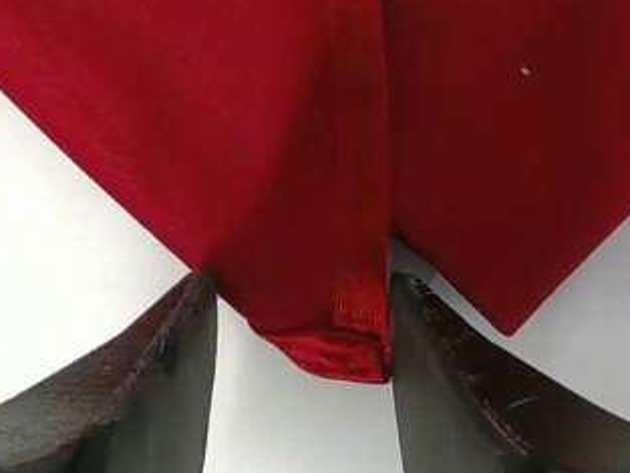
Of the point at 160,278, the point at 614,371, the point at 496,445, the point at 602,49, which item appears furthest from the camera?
the point at 160,278

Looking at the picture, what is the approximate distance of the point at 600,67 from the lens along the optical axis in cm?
11.8

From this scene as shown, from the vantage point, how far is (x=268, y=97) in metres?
0.134

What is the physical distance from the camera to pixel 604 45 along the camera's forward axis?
0.117m

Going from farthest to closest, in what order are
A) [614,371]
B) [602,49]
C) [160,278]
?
[160,278] > [614,371] > [602,49]

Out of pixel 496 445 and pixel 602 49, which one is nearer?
pixel 496 445

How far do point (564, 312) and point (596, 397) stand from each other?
1.7cm

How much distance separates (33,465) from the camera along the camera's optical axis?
2.42 inches

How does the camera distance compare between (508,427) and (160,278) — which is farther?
(160,278)

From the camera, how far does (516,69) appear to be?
0.121 metres

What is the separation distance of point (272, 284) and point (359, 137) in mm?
34

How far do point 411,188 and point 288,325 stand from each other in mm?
36

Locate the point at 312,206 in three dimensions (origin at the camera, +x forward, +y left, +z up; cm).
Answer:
(13.9, 0.0, 0.5)

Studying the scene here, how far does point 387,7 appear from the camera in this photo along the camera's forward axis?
12.3 cm

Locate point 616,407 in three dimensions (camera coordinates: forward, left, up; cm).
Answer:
(14.1, -5.4, -3.0)

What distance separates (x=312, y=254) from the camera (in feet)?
0.465

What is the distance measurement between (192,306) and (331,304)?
0.095ft

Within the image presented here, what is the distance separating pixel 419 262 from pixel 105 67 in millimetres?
66

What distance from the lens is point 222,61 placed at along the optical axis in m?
0.134

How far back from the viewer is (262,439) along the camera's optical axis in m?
0.165

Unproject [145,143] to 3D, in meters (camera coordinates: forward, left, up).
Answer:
(0.144, 0.031, 0.017)

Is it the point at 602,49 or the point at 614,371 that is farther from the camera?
the point at 614,371

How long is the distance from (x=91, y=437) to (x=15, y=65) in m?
0.097
